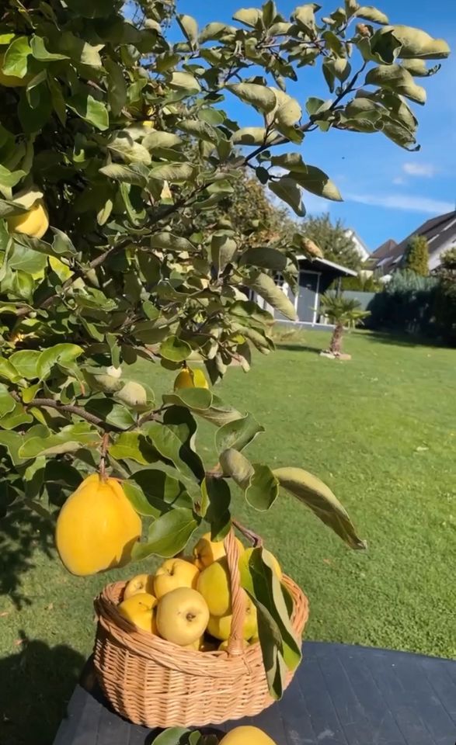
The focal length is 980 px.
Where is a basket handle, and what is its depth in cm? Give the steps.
Pixel: (234, 596)
Opposite edges: (231, 528), (238, 655)
Span in pixels = √((238 - 231)² + (655 - 528)²) = 127 px
Actual span ≈ 19.4 cm
Distance from the camera = focal length · actual span / span in pixels = 980 · 19.4 / 127 = 149.7 cm
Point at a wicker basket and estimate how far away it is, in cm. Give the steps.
Pixel: (179, 670)
Opposite edges: (97, 673), (299, 638)
Span in pixels = √((299 - 97)² + (673 - 638)²) = 205 px
Actual span ≈ 32.0 cm
Distance from the camera = focal length · actual span / span in pixels = 980 · 32.0 / 205 = 153.0 cm
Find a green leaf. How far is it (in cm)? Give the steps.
Pixel: (272, 604)
Opposite edges: (252, 551), (294, 669)
Span in pixels = √((294 - 252)² + (669 - 551)²) = 125 px
Actual span ≈ 14.1 cm
Distance from the camera = focal length · actual span / span in pixels = 980 · 14.1 / 125 = 110.5 cm
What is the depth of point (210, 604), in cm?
155.8
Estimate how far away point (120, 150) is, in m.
1.364
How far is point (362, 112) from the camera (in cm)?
127.9
